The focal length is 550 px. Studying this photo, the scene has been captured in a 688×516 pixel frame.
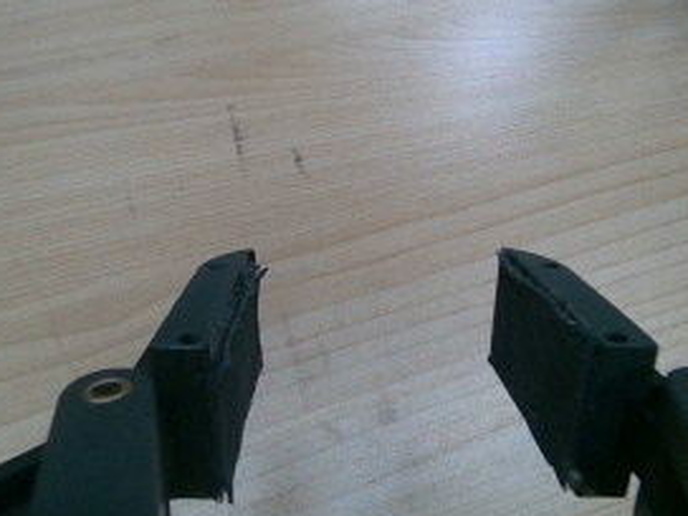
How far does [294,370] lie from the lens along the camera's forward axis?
0.164 m

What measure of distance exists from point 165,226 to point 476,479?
12.9 cm

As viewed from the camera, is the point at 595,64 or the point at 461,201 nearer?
the point at 461,201

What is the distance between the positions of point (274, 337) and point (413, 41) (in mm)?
159

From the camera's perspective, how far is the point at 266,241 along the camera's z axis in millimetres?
190

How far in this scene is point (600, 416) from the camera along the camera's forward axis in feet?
0.251

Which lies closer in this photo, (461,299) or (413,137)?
(461,299)

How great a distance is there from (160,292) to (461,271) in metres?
0.099

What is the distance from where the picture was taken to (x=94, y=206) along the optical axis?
0.644 ft

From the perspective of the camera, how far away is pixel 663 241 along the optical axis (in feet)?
0.632

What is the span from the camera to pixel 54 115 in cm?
22.2

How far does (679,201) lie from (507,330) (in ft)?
0.454

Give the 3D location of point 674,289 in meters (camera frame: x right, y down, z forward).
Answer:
(0.107, 0.010, 0.182)

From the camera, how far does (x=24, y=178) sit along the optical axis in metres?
0.203

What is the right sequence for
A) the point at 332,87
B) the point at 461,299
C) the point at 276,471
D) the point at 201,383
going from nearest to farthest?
the point at 201,383
the point at 276,471
the point at 461,299
the point at 332,87

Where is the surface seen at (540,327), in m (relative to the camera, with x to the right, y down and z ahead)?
(0.031, 0.011, 0.088)

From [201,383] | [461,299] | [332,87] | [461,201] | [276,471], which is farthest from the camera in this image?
[332,87]

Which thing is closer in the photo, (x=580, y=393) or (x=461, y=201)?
(x=580, y=393)

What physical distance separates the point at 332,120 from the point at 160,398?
169 mm

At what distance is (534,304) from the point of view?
0.294 ft

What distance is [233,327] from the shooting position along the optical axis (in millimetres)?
84

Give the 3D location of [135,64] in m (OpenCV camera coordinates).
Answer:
(-0.093, -0.086, 0.241)

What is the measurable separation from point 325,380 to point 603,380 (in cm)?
9.8
